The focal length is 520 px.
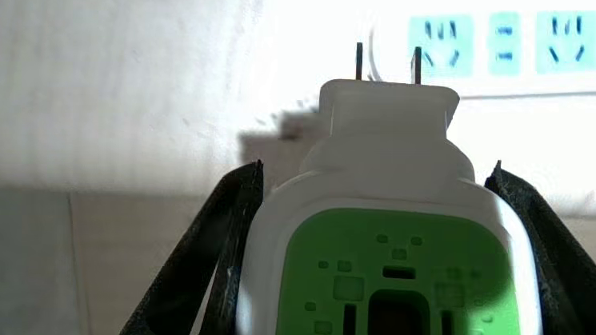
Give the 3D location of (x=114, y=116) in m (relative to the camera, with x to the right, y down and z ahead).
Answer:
(-0.113, -0.031, 0.333)

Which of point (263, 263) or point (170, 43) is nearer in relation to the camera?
point (263, 263)

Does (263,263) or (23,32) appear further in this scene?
(23,32)

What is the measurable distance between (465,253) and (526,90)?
9.88 inches

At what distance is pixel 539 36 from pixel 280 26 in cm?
15.3

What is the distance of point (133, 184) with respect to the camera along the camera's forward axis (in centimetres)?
33.4

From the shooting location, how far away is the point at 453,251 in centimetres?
8.1

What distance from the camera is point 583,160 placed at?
30.5 centimetres

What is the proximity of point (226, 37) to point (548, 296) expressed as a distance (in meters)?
0.279

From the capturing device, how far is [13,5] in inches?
13.06

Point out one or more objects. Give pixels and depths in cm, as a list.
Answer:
- power strip [538,49]: 30.0 cm

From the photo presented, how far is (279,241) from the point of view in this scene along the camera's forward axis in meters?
0.084

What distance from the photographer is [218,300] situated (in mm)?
84

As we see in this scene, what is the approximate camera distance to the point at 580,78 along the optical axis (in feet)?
0.970

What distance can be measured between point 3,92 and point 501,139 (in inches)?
12.03

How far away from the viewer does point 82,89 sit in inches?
13.13

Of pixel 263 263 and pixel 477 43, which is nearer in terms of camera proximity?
pixel 263 263

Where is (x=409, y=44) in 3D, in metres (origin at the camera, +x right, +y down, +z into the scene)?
(0.066, -0.073, 0.312)
